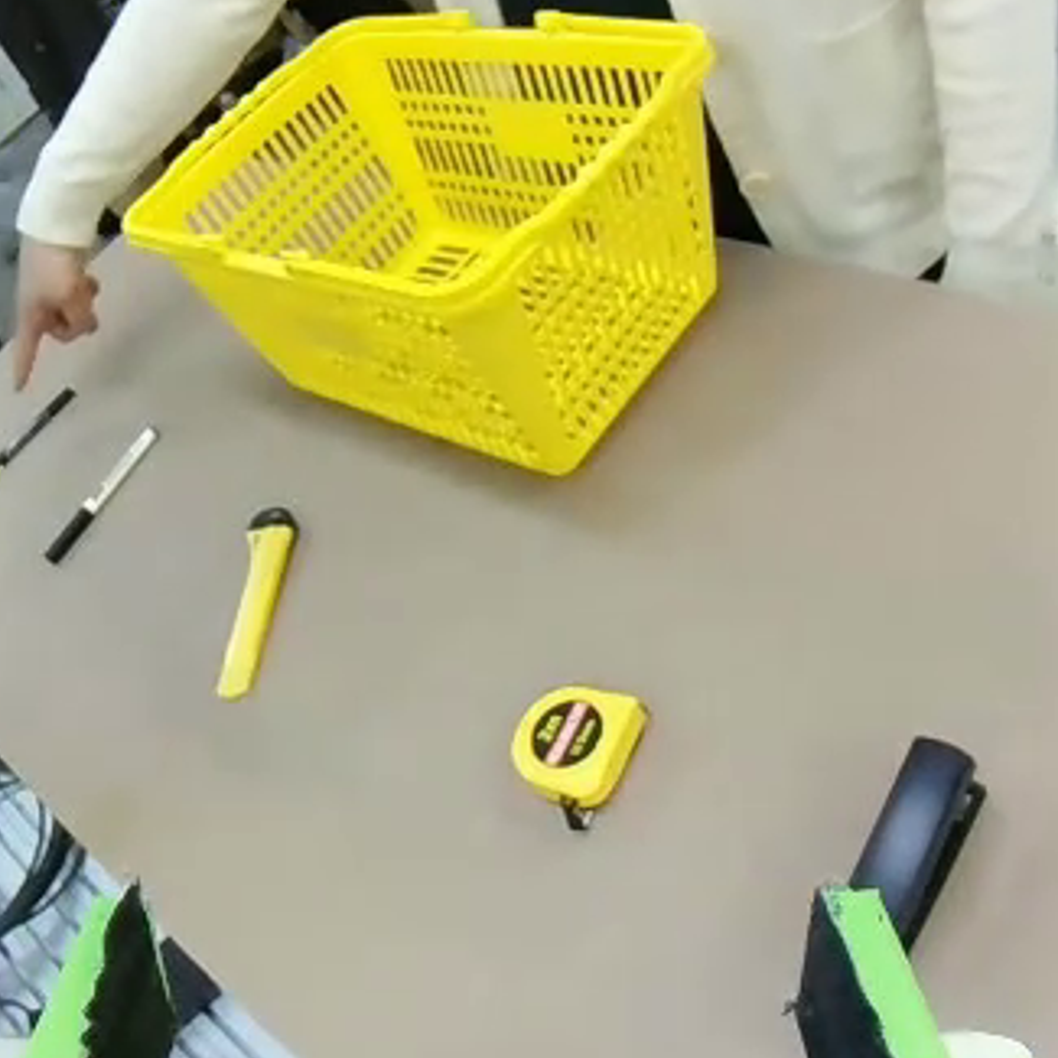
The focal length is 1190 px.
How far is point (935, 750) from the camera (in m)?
0.464
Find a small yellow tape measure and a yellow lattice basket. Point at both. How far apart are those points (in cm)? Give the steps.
Small yellow tape measure: pixel (574, 747), depth ≈ 58.9 cm
Yellow lattice basket: pixel (450, 219), depth ≈ 91.2 cm
Offset in the image plane ≈ 36.7 cm
Depth offset = 91.2 - 58.9 = 32.3 cm
Distance = √(offset in the image plane² + depth offset²) = √(36.7² + 32.3²) = 48.9 cm
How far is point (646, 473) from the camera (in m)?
0.727
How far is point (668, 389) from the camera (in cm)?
75.7
